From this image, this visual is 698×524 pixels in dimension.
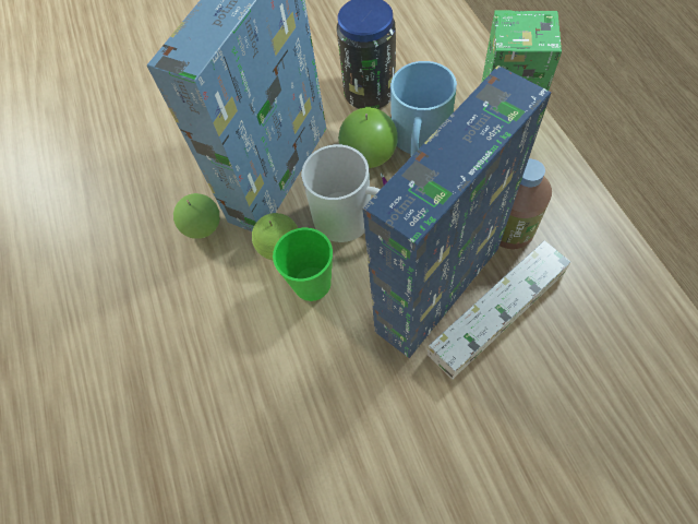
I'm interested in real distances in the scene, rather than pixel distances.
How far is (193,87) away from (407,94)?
0.38 m

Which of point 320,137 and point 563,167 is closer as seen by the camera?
point 563,167

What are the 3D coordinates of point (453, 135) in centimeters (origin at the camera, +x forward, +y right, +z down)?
(46.9, 8.7, -10.6)

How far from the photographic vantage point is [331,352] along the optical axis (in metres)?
0.69

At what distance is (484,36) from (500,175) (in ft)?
1.67

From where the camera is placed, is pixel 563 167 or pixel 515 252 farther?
pixel 563 167

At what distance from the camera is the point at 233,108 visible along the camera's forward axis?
596 mm

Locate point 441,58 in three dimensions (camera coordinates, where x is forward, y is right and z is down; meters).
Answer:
(0.902, 0.149, -0.328)

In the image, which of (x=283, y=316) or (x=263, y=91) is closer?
(x=263, y=91)

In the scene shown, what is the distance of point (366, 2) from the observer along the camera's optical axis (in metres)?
0.76

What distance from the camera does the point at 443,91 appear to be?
2.624 feet

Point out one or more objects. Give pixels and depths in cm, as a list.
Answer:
- box (449, 207): 43.8 cm
- mug (337, 181): 77.3 cm
- jar (366, 51): 75.6 cm
- cup (304, 262): 73.3 cm

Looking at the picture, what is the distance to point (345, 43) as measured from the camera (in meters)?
0.76

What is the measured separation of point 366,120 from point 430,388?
36.0 cm

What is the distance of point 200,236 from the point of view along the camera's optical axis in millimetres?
755

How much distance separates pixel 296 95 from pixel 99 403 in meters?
0.46

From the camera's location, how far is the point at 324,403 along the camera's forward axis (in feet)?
2.18

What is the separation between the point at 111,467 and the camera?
0.65 metres
